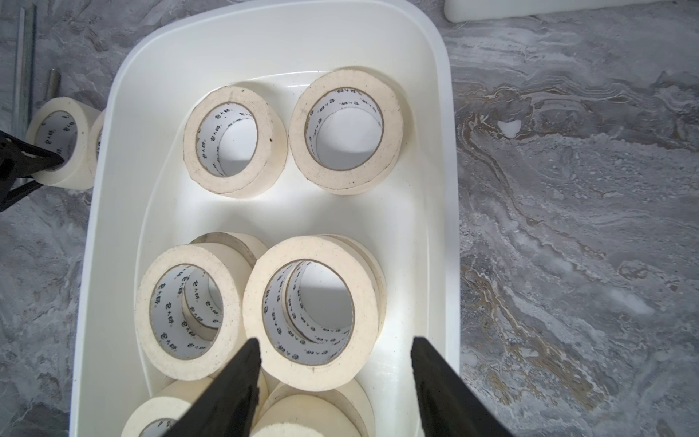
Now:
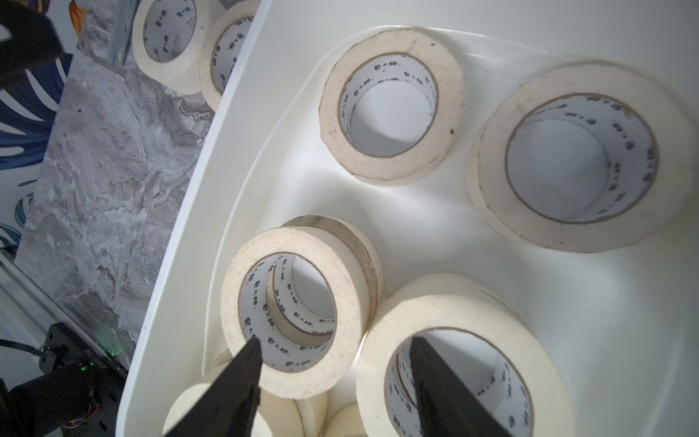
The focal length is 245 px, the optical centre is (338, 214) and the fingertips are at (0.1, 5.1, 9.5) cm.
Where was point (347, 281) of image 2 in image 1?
[220, 265]
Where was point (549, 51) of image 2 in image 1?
[318, 70]
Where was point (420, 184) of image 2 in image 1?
[278, 184]
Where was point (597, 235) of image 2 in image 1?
[369, 168]
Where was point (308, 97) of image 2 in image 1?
[177, 153]
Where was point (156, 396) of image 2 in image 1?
out of view
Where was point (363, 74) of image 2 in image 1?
[210, 124]
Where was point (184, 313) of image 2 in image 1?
[115, 360]
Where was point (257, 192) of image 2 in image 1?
[159, 238]
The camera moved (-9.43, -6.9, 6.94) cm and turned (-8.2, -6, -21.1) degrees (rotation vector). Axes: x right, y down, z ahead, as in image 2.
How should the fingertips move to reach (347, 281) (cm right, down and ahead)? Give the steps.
Same point in image 1: (220, 265)
Lens distortion: small
Without the rotation = (220, 265) rotated by (8.2, 6, 21.1) degrees = (247, 190)
Disparity in x = 247 - 347 = -100 px
Pixels from centre = 247 - 338 = -91 px
Depth = (focal length · move right - pixels from centre · move ahead) / disparity = (245 · (-9.43) - (-91) · 6.94) / (-100) = (-2310.35 - (-631.54)) / (-100) = -1678.81 / (-100) = 16.8 cm
Right of the camera ≈ 0.6 cm
Down from the camera ≈ 4.3 cm
Offset = (right, down, depth) - fingertips = (0.6, 4.3, 16.8) - (0.1, 5.1, 9.5) = (0.5, -0.8, 7.3) cm
Would the fingertips close on that exact spot? no
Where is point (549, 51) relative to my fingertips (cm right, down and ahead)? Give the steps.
Same point in image 1: (318, 70)
Lens distortion: small
Without the rotation = (318, 70) rotated by (8.2, 6, 21.1) degrees = (408, 25)
Disparity in x = 408 - 549 = -141 px
Pixels from centre = 408 - 338 = 70 px
Depth = (focal length · move right - pixels from centre · move ahead) / disparity = (245 · (-9.43) - 70 · 6.94) / (-141) = (-2310.35 - 485.8) / (-141) = -2796.15 / (-141) = 19.8 cm
Right of the camera ≈ 17.1 cm
Down from the camera ≈ -12.2 cm
Offset = (right, down, depth) - fingertips = (17.1, -12.2, 19.8) - (0.1, 5.1, 9.5) = (17.0, -17.3, 10.3) cm
Would the fingertips close on that exact spot? no
